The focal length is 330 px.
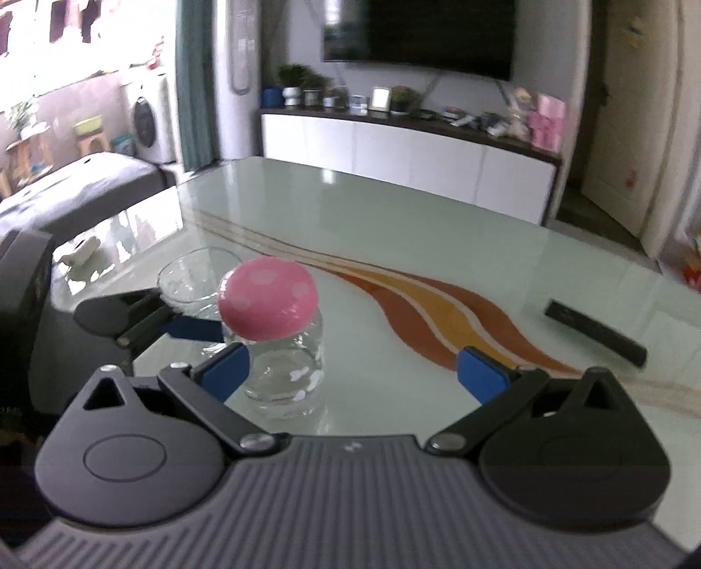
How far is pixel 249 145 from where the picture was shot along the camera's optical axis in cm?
282.5

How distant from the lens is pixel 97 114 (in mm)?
2581

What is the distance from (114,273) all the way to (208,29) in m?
3.04

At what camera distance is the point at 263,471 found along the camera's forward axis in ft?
0.16

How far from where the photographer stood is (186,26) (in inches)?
77.47

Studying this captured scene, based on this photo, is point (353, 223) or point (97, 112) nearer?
point (353, 223)

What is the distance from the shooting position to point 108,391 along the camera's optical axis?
2.76 inches

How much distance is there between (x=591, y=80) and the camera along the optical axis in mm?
2235

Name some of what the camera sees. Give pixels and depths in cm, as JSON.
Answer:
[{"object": "long white media cabinet", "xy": [408, 149], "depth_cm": 199.5}, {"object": "washing machine", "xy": [151, 125], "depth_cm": 273.7}]

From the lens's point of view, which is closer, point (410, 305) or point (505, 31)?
point (410, 305)

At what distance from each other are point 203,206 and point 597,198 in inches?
141.64

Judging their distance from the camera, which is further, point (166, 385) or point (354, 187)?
point (354, 187)

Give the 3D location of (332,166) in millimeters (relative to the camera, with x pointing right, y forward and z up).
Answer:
(-150, 2398, 864)

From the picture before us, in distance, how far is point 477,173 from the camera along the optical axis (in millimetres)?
1821

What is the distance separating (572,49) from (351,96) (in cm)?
191.1

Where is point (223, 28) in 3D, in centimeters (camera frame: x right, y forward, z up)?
(-115.1, 209.0, 224.5)

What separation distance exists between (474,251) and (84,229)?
1181mm

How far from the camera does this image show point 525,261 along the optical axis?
0.50 m
